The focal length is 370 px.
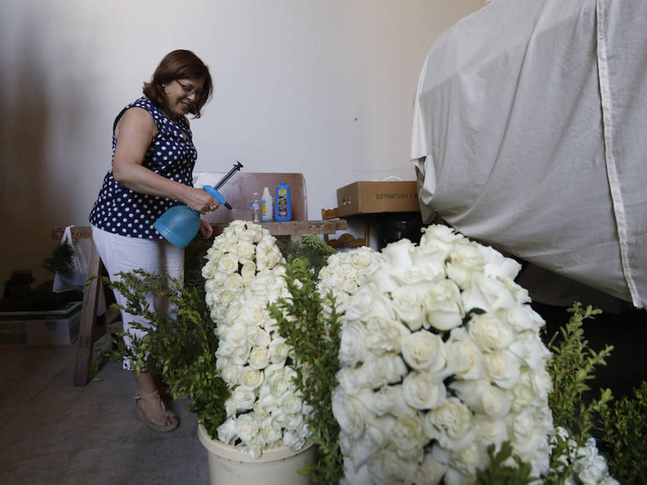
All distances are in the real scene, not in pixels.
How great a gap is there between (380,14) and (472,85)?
6.07 feet

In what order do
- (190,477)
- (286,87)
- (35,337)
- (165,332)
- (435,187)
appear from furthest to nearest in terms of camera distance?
(286,87) > (35,337) > (435,187) > (190,477) > (165,332)

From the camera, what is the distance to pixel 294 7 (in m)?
2.61

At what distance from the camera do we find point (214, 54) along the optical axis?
8.21 feet

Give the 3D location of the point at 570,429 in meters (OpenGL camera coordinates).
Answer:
(0.32, -0.24, -0.48)

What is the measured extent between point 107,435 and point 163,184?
87 cm

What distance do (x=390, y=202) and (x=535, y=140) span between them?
4.17ft

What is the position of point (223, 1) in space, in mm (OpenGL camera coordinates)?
(-663, 1597, -2483)

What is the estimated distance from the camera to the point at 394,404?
356mm

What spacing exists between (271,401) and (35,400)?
150 centimetres

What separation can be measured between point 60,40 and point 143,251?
2018 millimetres

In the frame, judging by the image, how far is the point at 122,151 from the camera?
109 centimetres

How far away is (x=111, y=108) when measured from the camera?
7.93 ft

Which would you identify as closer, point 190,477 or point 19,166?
point 190,477

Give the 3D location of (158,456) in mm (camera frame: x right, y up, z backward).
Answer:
(-492, -641, -1120)

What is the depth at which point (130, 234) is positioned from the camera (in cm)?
119

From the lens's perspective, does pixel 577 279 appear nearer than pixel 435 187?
Yes

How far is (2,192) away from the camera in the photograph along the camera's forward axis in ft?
7.79

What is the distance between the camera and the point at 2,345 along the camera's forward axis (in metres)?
2.07

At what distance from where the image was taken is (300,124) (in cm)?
268

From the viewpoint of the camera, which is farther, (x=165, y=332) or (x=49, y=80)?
(x=49, y=80)

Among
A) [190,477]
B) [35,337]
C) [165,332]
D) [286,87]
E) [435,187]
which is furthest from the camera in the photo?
[286,87]

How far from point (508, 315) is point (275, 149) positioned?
8.08ft
